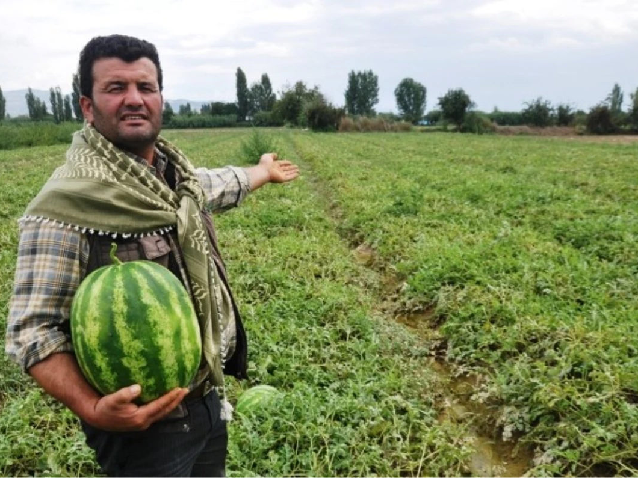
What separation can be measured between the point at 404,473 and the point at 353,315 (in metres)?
1.95

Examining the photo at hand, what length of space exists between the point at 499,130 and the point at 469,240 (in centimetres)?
4923

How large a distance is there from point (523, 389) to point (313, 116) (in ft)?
180

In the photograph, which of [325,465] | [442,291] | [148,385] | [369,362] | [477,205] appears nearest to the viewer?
[148,385]

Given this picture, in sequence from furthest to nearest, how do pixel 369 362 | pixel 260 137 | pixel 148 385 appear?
pixel 260 137 → pixel 369 362 → pixel 148 385

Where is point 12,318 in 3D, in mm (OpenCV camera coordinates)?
(-919, 240, 1504)

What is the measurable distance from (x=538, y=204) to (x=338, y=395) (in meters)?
7.45

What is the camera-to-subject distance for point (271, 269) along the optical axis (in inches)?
254

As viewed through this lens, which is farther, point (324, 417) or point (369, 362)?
point (369, 362)

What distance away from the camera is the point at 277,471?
307 centimetres

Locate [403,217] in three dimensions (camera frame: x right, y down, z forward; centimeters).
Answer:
(149, -37, 900)

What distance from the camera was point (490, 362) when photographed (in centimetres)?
428

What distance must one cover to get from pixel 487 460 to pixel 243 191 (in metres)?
2.48

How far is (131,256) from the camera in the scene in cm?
171

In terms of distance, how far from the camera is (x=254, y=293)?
19.0ft

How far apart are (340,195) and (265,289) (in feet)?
20.2

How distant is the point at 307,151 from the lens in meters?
24.6

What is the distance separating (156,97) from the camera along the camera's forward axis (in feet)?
6.11

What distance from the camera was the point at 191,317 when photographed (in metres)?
1.62

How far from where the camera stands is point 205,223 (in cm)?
210

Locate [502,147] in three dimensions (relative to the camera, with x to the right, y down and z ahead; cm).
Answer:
(999, -498, 2793)

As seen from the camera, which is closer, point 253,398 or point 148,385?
point 148,385
